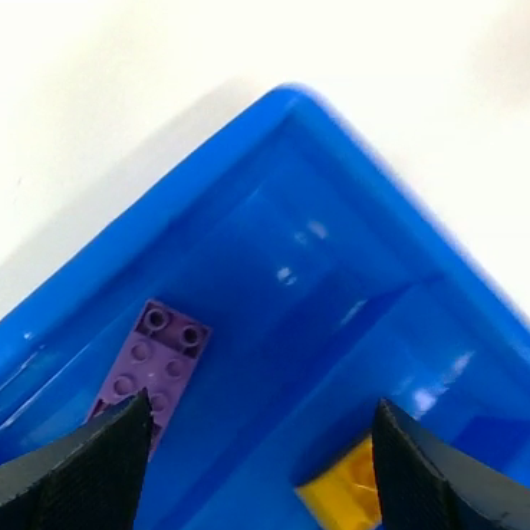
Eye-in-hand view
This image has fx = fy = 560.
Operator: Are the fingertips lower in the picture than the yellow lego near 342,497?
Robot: No.
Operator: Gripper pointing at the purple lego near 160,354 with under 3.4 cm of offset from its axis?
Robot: No.
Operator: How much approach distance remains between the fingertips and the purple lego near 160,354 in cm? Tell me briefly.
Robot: Something like 6.7 cm.
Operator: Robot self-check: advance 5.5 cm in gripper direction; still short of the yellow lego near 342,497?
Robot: No.
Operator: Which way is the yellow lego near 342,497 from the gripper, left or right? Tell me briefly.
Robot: The yellow lego near 342,497? right.
